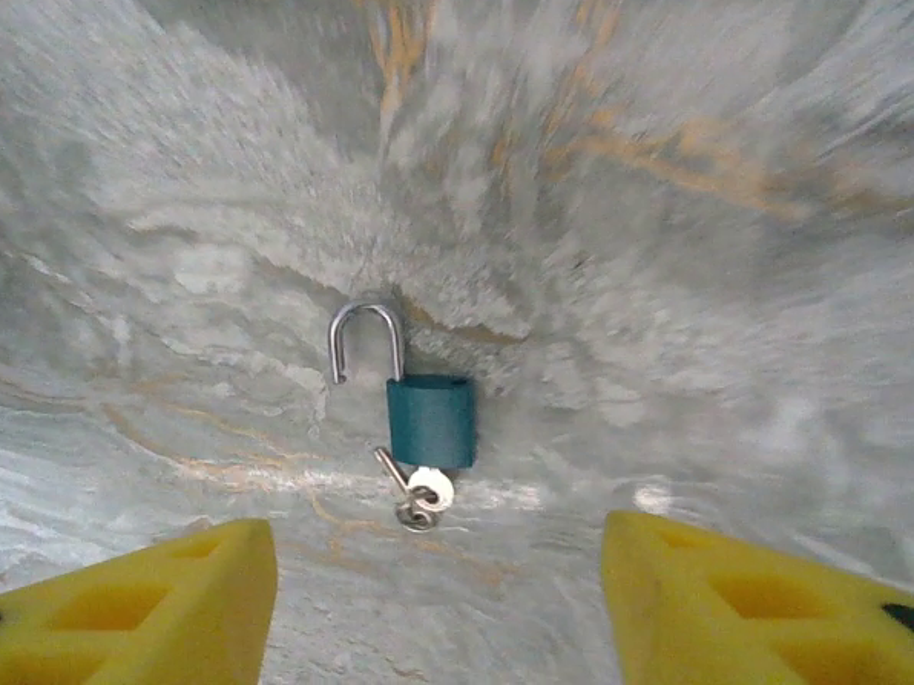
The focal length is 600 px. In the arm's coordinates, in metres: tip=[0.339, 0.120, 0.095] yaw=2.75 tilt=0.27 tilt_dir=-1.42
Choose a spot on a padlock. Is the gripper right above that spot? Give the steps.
Padlock: at (430, 422)
Spot straight below the gripper: (474, 387)
Gap right in the image ≈ -0.011 m
Gap up in the image ≈ -0.009 m
Image right, in the arm's axes = (cos(yaw), sin(yaw)) = (cos(2.75), sin(2.75)) = (-0.924, 0.382)
Image up, in the arm's axes = (-sin(yaw), cos(yaw)) = (-0.382, -0.924)
Move = gap right × image right + gap up × image up = -0.011 × (-0.924, 0.382) + (-0.009) × (-0.382, -0.924) = (0.014, 0.004) m
Goal = tip + move = (0.339, 0.120) + (0.014, 0.004) = (0.353, 0.124) m
Distance to move = √(0.014² + 0.004²) = 0.015 m
Lined up (within 0.02 m)? 0.015 < 0.02, so yes
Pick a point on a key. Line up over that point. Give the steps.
Key: at (414, 494)
Spot straight below the gripper: (474, 387)
Gap right in the image ≈ -0.019 m
Gap up in the image ≈ -0.038 m
Image right, in the arm's axes = (cos(yaw), sin(yaw)) = (cos(2.75), sin(2.75)) = (-0.924, 0.382)
Image up, in the arm's axes = (-sin(yaw), cos(yaw)) = (-0.382, -0.924)
Move = gap right × image right + gap up × image up = -0.019 × (-0.924, 0.382) + (-0.038) × (-0.382, -0.924) = (0.032, 0.028) m
Goal = tip + move = (0.339, 0.120) + (0.032, 0.028) = (0.371, 0.148) m
Distance to move = √(0.032² + 0.028²) = 0.043 m
Lined up before the move (within 0.02 m)? 0.043 ≥ 0.02, so no
